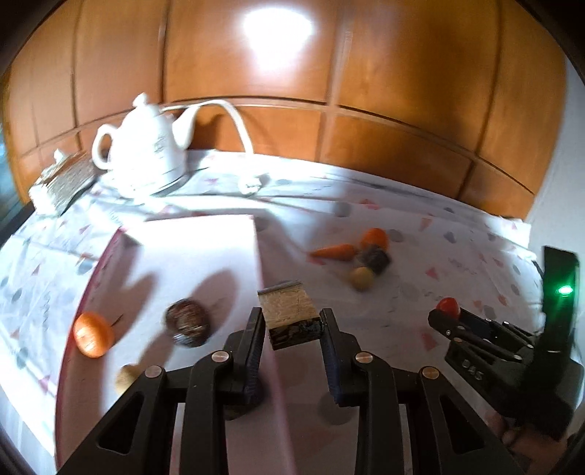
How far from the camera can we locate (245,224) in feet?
0.872

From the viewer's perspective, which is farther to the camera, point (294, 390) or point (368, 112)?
point (368, 112)

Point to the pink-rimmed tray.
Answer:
[90, 290]

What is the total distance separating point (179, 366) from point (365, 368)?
152 millimetres

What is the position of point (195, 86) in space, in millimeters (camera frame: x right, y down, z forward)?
(-205, -362, 351)

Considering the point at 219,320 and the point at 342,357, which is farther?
the point at 219,320

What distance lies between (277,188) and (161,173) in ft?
0.705

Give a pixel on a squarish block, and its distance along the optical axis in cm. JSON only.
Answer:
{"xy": [288, 311], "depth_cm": 10.9}

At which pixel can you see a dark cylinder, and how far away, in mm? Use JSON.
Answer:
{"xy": [373, 258], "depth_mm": 246}

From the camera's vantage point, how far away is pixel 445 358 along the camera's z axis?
120 mm

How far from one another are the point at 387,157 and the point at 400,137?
0.058 meters

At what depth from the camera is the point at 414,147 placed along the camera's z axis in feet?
1.334

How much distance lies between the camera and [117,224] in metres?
0.275

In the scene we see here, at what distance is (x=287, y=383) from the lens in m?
0.157

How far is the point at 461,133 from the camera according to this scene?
35.4cm

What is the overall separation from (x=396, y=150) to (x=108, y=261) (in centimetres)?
55.5

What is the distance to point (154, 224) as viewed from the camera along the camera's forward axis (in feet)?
0.821

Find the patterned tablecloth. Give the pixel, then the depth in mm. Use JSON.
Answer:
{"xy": [420, 238], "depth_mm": 341}

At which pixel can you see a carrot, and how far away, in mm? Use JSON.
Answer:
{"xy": [335, 251], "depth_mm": 272}

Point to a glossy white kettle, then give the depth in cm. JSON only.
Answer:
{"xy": [143, 149], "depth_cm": 28.6}

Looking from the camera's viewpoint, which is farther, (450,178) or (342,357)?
(450,178)

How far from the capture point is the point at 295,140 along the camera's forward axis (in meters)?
0.435

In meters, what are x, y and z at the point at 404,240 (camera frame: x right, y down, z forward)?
(0.183, -0.022, 0.329)
